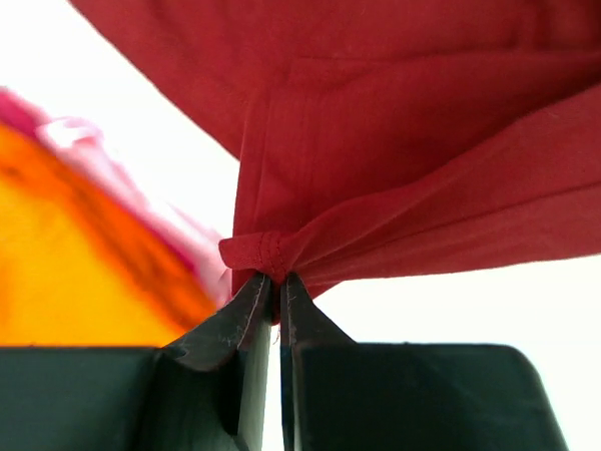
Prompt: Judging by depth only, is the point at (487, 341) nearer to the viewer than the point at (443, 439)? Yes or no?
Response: no

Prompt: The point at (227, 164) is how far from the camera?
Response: 0.264 m

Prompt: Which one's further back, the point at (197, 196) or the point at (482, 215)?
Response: the point at (197, 196)

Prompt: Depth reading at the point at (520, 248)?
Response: 0.222 m

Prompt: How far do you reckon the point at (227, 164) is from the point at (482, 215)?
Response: 0.159 m

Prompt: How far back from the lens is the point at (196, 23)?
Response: 0.241 m

